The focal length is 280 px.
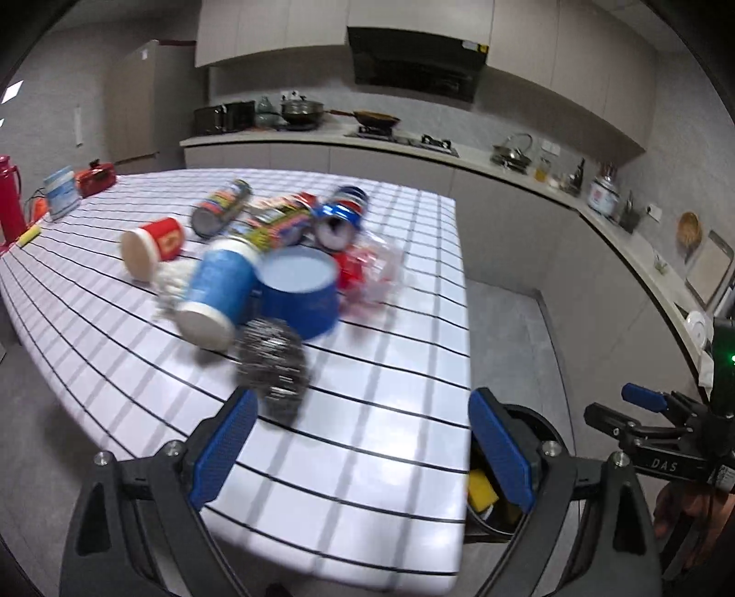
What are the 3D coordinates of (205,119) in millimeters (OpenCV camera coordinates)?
(-1236, -1561, 1602)

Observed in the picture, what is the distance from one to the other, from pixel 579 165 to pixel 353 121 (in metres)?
1.784

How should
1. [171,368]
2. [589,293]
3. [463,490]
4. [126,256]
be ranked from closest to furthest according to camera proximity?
[463,490]
[171,368]
[126,256]
[589,293]

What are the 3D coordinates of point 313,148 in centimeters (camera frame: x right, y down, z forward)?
(-29.0, -105.1, 155.5)

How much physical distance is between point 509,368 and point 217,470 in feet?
5.131

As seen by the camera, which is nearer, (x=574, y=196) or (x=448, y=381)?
(x=448, y=381)

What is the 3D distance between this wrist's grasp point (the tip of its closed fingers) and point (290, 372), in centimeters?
6.6

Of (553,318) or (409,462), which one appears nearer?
(409,462)

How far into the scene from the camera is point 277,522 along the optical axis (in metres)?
0.132

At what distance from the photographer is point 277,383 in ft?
0.565

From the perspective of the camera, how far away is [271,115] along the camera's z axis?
173.8cm

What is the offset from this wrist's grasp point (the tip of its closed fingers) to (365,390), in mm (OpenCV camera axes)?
(6, 25, 84)

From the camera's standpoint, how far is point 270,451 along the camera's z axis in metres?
0.168

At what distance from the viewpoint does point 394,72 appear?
143.6 cm

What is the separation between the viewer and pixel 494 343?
4.864 feet

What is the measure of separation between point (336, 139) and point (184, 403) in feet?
5.717

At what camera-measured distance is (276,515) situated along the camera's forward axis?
5.34 inches

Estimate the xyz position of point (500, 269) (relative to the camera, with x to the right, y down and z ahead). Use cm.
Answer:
(100.0, -31.0, 179.0)

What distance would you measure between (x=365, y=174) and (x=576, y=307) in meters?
1.514

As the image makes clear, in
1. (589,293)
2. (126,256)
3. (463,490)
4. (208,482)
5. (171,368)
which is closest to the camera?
(208,482)

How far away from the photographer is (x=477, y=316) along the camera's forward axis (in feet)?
5.378

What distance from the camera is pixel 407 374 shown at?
0.752 feet

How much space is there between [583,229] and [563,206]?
8.83 inches

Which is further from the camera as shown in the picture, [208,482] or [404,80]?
[404,80]

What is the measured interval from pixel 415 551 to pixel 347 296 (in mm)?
238

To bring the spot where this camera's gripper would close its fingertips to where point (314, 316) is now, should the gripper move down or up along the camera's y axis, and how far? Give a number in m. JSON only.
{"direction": "up", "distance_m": 0.032}

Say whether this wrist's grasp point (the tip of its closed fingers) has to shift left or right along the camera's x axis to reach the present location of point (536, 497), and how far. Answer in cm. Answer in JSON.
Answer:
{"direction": "right", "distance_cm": 4.7}
